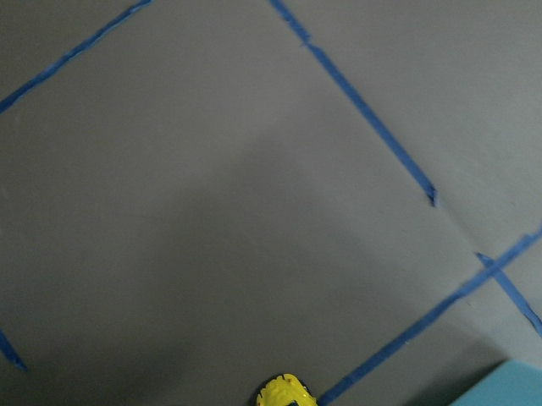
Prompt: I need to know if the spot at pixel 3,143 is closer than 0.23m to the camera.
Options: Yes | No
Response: No

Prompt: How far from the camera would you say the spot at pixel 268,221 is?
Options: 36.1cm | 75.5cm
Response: 36.1cm

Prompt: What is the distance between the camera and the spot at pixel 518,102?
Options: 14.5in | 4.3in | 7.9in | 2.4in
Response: 14.5in

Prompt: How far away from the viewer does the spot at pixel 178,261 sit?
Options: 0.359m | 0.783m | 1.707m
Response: 0.359m

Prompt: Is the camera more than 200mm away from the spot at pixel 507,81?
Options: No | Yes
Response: Yes

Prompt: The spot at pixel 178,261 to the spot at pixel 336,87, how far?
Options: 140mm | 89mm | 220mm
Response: 220mm

